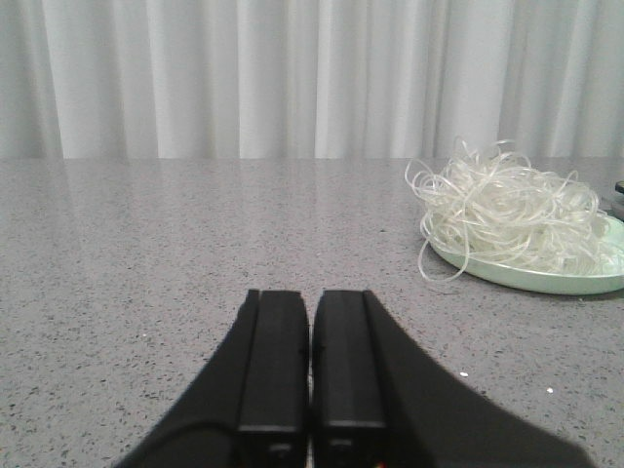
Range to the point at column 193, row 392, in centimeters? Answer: 7.7 cm.
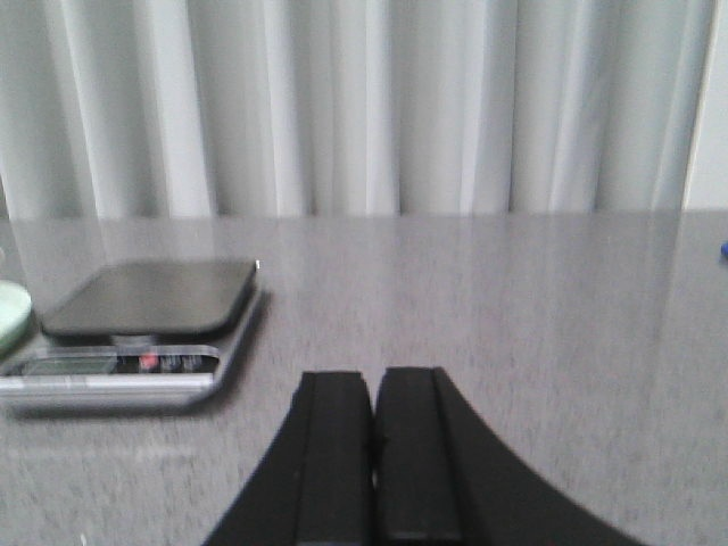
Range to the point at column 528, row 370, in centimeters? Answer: 39.7 cm.
